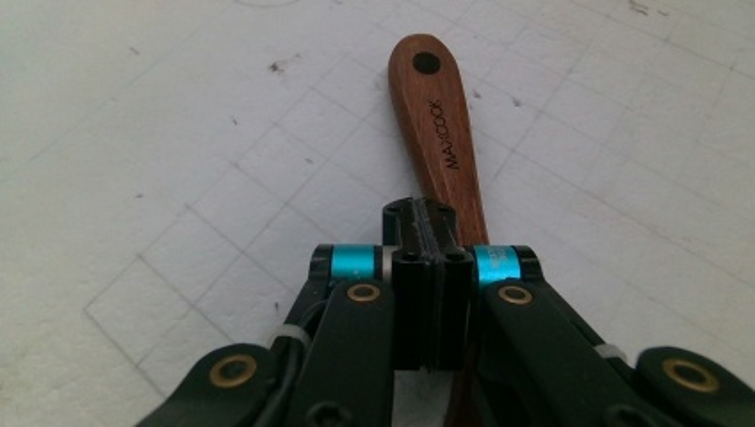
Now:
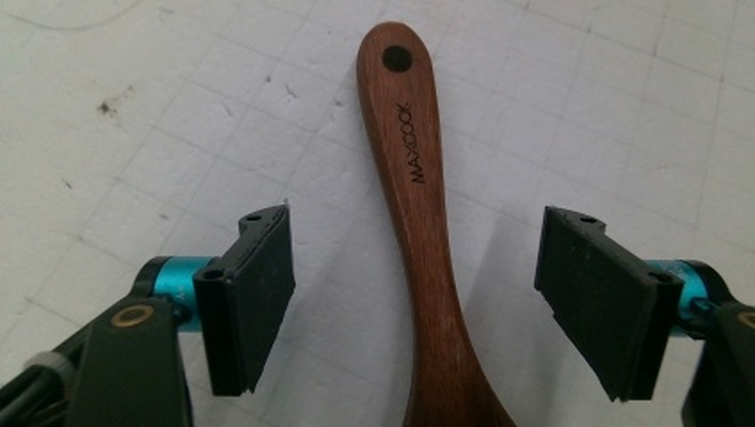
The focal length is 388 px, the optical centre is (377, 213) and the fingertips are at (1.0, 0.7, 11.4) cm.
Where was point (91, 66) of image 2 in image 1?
[269, 35]
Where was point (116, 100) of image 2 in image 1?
[284, 63]
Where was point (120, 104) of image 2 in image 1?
[287, 66]
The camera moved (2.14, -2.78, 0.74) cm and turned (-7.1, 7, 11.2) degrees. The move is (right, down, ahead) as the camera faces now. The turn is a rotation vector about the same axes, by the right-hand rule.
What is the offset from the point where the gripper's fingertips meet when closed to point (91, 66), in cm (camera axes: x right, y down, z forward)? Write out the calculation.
Same point in image 1: (269, 35)
Lens distortion: small
Corrected for the turn = (269, 35) rotated by (7.1, -7, -11.2) degrees = (165, -5)
Disparity in x = 165 - 91 = 74 px
Pixels from centre = 165 - 377 = -212 px
Depth = (focal length * move right - pixels from centre * move ahead) / disparity = (388 * 2.14 - (-212) * 0.74) / 74 = (830.32 - (-156.88)) / 74 = 987.2 / 74 = 13.3 cm
Right of the camera = (x - centre x) * depth / focal length = (91 - 377) * 13.3 / 388 = -9.8 cm
Down from the camera = (y - centre y) * depth / focal length = (66 - 213) * 13.3 / 388 = -5.0 cm
Offset = (right, down, depth) - fingertips = (-9.8, -5.0, 13.3) - (1.0, 0.7, 11.4) = (-10.8, -5.7, 1.9) cm
Between the fingers? no
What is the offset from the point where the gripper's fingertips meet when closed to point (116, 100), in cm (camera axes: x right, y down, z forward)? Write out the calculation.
Same point in image 1: (284, 63)
Lens distortion: small
Corrected for the turn = (284, 63) rotated by (7.1, -7, -11.2) degrees = (190, 25)
Disparity in y = 25 - 100 = -75 px
Pixels from centre = 25 - 213 = -188 px
Depth = (focal length * move down - pixels from centre * move ahead) / disparity = (388 * (-2.78) - (-188) * 0.74) / (-75) = (-1078.64 - (-139.12)) / (-75) = -939.52 / (-75) = 12.5 cm
Right of the camera = (x - centre x) * depth / focal length = (116 - 377) * 12.5 / 388 = -8.4 cm
Down from the camera = (y - centre y) * depth / focal length = (100 - 213) * 12.5 / 388 = -3.6 cm
Offset = (right, down, depth) - fingertips = (-8.4, -3.6, 12.5) - (1.0, 0.7, 11.4) = (-9.4, -4.3, 1.1) cm
Between the fingers? no
